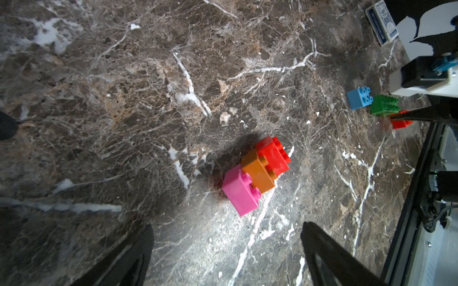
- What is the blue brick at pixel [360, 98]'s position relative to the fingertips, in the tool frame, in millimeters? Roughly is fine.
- right by 236 millimetres, up by 20 millimetres, forward by 216 millimetres
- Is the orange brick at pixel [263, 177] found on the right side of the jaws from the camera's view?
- yes
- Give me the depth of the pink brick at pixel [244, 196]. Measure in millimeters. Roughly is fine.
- ~141 millimetres
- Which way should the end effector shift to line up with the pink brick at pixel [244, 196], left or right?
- right
